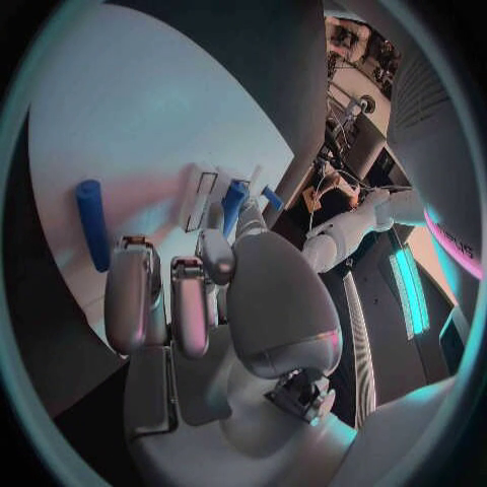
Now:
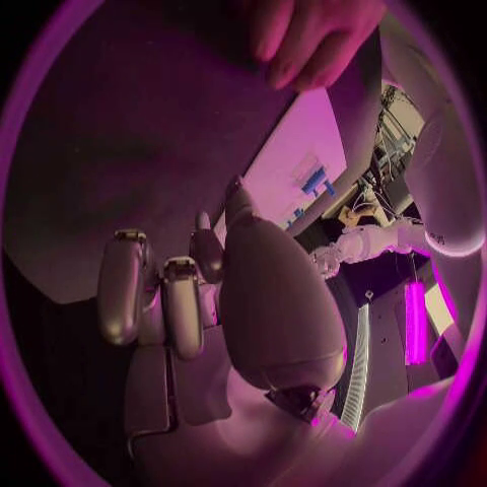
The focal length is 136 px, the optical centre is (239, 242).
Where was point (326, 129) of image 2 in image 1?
[205, 101]
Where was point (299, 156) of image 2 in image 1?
[164, 194]
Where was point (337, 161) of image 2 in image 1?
[274, 154]
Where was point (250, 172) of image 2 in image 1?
[79, 289]
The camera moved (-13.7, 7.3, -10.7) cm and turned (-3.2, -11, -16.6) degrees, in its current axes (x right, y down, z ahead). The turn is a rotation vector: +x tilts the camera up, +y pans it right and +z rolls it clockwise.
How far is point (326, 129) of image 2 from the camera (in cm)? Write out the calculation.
Same point in image 1: (205, 101)
Lens distortion: too large to triangulate
Depth: about 17.8 cm
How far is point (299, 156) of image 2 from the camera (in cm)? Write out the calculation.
Same point in image 1: (164, 194)
Lens distortion: too large to triangulate
Depth: about 21.2 cm
